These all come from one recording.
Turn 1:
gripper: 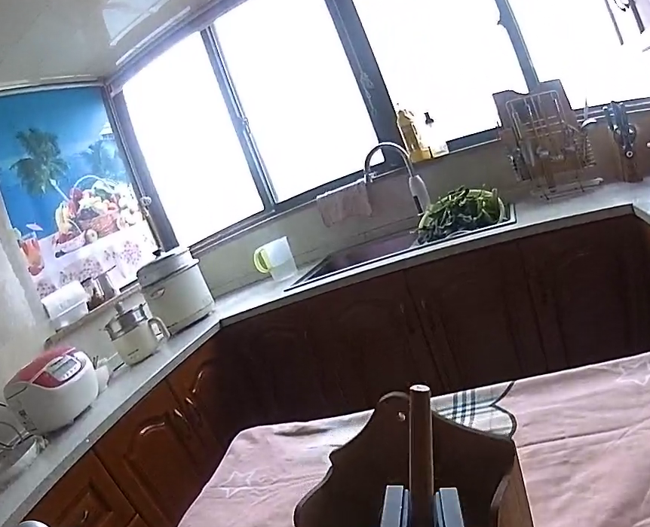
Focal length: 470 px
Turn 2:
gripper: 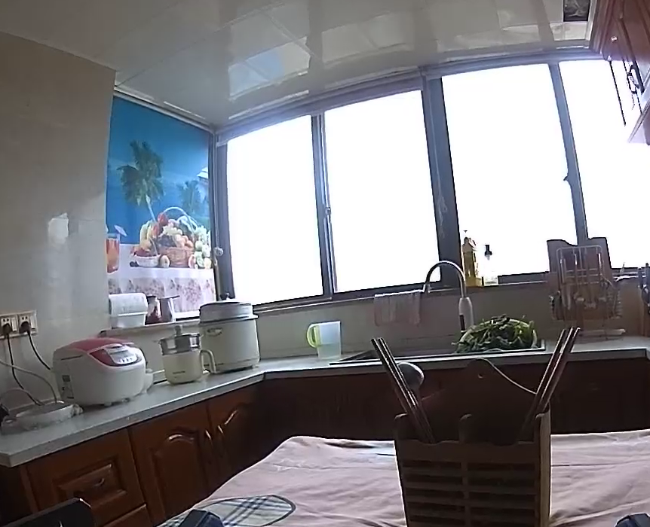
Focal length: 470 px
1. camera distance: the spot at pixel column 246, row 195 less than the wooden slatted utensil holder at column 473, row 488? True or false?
False.
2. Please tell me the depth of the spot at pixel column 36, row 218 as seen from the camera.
It's about 5.1 feet away.
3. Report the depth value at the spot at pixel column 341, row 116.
Depth: 8.6 feet.
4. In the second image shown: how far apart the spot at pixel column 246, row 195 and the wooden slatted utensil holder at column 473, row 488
Estimated: 8.6 feet.
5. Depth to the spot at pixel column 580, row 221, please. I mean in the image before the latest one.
3.8 feet from the camera.
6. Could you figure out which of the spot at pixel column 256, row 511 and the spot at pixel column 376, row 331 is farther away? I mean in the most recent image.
It would be the spot at pixel column 376, row 331.
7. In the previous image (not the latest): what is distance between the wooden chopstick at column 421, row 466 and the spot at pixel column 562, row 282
Close to 4.2 feet.
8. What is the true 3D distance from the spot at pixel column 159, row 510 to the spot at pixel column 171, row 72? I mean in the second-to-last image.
About 7.0 feet, straight-line.
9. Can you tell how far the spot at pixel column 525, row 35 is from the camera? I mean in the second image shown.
Its depth is about 6.5 feet.
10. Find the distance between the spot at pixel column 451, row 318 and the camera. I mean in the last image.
Somewhere near 6.6 feet.
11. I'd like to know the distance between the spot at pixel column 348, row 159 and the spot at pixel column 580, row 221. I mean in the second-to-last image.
Around 3.9 feet.
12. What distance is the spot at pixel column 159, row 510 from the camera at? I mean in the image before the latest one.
Estimated at 3.8 feet.
